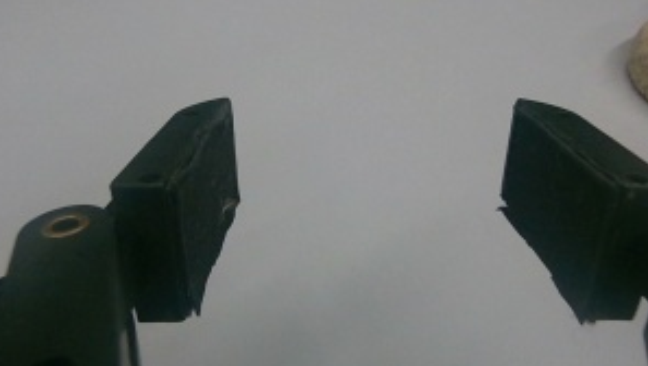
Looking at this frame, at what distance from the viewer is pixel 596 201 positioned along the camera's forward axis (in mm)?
77

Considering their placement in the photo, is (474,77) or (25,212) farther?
(474,77)

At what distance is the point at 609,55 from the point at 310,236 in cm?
26.4

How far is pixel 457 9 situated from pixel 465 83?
95 mm

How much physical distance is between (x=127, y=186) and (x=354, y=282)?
0.140 m

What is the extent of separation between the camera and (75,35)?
1.013 feet

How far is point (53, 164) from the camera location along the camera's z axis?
0.236 metres

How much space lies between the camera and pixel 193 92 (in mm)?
276

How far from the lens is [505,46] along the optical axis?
0.325m

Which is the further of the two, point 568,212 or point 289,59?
point 289,59

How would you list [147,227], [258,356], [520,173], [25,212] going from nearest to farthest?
[147,227] < [520,173] < [258,356] < [25,212]

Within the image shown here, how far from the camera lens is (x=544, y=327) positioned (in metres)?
0.190

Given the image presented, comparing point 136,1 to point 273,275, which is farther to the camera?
point 136,1

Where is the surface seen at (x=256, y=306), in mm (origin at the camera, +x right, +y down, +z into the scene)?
(-26, 48, 192)

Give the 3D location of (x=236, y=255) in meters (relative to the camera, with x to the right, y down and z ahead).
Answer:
(-0.037, 0.031, 0.207)

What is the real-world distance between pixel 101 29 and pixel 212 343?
0.236m

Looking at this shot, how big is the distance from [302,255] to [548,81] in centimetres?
20.7

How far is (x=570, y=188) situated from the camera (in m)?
0.084

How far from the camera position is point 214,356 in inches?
7.03

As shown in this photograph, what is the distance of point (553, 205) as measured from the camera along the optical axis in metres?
0.090

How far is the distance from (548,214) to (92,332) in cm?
7.9

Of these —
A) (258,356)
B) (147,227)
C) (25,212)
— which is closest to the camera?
(147,227)

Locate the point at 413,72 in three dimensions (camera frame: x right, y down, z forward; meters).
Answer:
(0.058, -0.071, 0.299)
